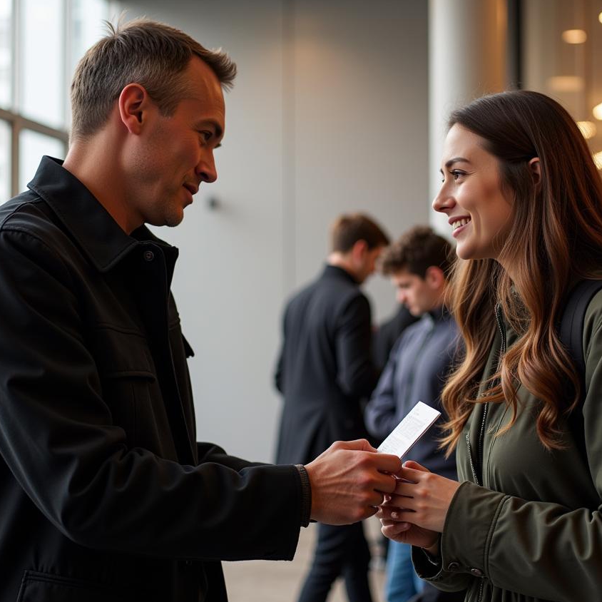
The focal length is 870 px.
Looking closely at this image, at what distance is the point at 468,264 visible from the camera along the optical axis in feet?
6.59

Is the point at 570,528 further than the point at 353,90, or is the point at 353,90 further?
the point at 353,90

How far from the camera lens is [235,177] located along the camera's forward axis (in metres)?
8.31

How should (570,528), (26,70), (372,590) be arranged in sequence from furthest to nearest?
1. (26,70)
2. (372,590)
3. (570,528)

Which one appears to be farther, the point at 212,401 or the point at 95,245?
the point at 212,401

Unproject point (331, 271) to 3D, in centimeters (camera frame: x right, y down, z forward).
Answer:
(16, -15, 447)

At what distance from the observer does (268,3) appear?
27.5ft

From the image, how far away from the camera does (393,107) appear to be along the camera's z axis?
8304mm

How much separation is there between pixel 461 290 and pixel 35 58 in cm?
546

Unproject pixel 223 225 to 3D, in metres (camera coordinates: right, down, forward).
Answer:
(-0.73, -0.71, 8.26)

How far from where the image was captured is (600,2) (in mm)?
6021

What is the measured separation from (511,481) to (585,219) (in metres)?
0.52

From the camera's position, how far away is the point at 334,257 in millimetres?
4513

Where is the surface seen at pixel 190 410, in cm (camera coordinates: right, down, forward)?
(-22, 22, 174)

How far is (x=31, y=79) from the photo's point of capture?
655cm

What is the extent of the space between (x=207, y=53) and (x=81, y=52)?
19.8 feet

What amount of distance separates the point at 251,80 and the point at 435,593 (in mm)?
6601

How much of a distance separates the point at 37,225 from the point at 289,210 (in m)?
6.89

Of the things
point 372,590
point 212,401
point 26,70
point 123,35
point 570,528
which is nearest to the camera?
point 570,528

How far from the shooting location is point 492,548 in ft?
4.83

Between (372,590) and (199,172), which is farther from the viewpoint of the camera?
(372,590)

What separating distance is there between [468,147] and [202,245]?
658 cm

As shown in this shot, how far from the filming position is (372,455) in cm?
164
